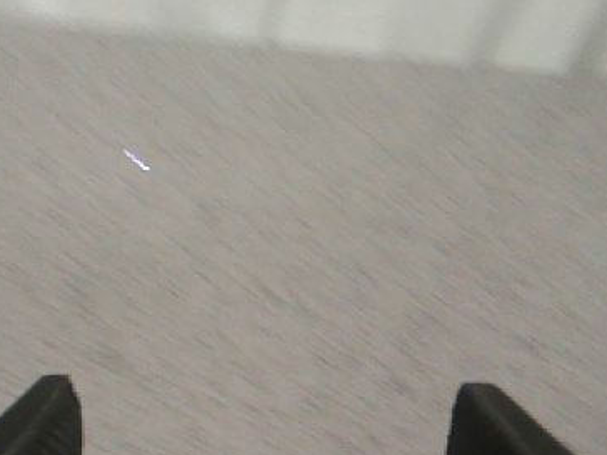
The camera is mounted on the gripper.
### So how far is point (357, 77) from point (331, 429)?
[A] 71 mm
[B] 533 mm
[C] 139 mm
[D] 272 mm
D

### What depth would a depth sensor at the camera report for point (277, 35)?
[A] 513 mm
[B] 262 mm
[C] 1003 mm
A

### does the camera sit more than 700 mm from point (331, 429)
[A] No
[B] Yes
A

### How far away does point (195, 352) sit from the point where this was shot?
[A] 316 mm
[B] 667 mm
A

